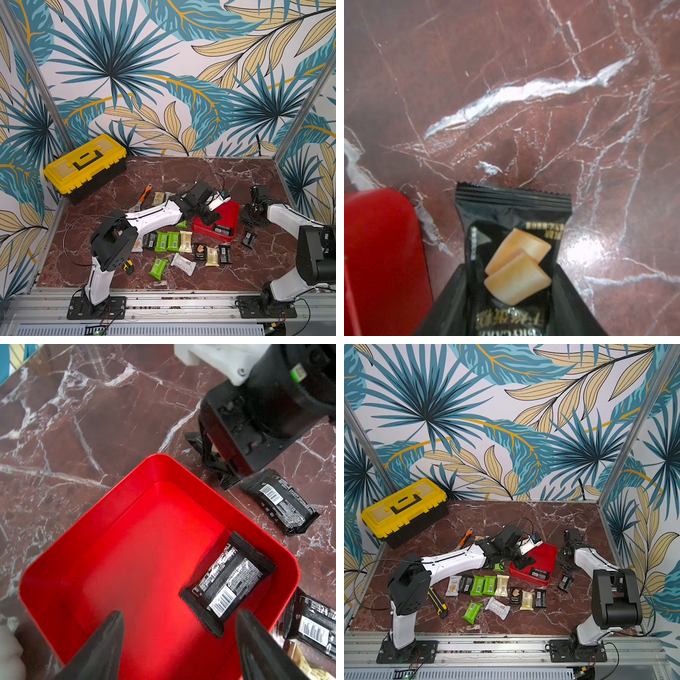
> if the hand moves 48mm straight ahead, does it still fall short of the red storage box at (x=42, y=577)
yes
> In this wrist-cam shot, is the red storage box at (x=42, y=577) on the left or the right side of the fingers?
left
